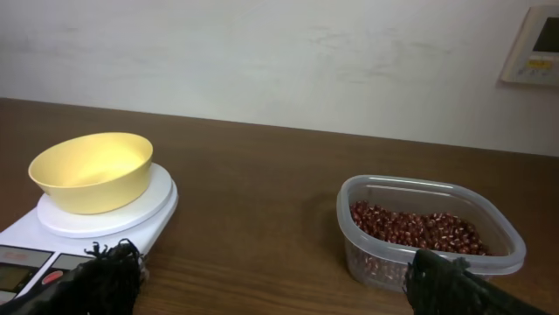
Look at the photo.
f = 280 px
To hold on to the pale yellow bowl @ column 90, row 171 for as long as possible while panning, which way should the camera go, left or right?
Answer: Left.
Placing a thin print of this photo face up on a lightbox and looking down, which side would the pale yellow bowl @ column 90, row 171 appear on: right or left?
Answer: Left.
